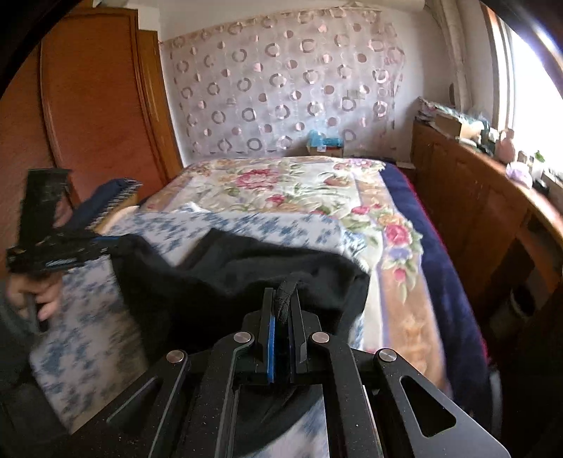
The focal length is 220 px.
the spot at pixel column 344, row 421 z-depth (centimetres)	4
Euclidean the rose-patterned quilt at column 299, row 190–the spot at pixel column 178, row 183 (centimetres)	80
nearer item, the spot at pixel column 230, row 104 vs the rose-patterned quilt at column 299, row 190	rose-patterned quilt at column 299, row 190
